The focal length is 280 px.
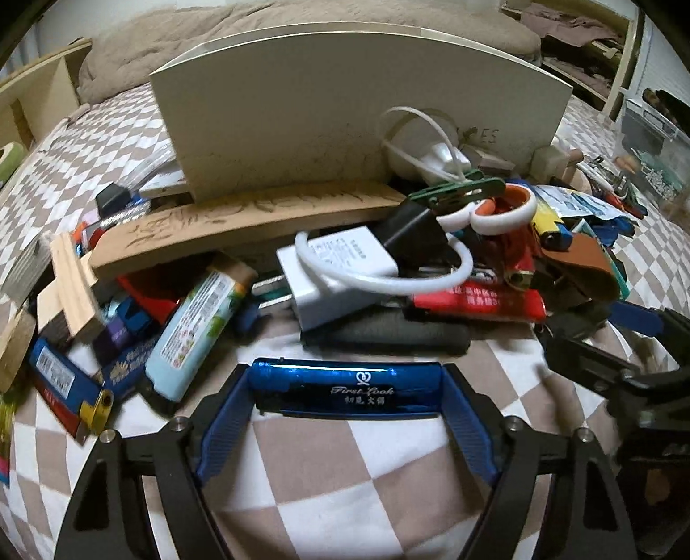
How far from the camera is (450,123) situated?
14.8 cm

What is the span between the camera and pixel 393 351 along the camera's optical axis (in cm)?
12.4

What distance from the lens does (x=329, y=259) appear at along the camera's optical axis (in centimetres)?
11.6

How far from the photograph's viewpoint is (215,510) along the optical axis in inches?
2.91

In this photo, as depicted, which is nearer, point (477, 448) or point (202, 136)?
point (477, 448)

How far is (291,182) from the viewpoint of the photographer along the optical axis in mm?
147

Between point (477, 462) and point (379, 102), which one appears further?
point (379, 102)

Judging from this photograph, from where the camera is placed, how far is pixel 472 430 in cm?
7.2

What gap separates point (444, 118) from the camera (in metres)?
0.145

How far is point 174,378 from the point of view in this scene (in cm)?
9.6

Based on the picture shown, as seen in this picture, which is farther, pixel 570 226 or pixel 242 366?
pixel 570 226

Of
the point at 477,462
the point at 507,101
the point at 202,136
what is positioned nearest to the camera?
the point at 477,462

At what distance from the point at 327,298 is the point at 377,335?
29mm

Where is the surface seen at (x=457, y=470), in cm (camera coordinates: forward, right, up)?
(8.9, 4.8, -8.1)

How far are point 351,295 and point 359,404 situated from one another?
46 millimetres

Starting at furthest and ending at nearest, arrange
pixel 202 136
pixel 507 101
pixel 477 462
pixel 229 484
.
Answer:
pixel 507 101 → pixel 202 136 → pixel 229 484 → pixel 477 462

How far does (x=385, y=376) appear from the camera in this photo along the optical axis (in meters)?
0.104

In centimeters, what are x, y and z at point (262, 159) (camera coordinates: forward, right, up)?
(13.1, -4.3, 6.4)

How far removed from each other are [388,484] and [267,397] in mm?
62

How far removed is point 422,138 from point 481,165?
0.148 ft

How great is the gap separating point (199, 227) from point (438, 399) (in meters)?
0.127

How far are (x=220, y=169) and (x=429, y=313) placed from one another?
12.8 centimetres

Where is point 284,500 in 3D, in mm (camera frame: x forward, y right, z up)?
(81, -24, -87)
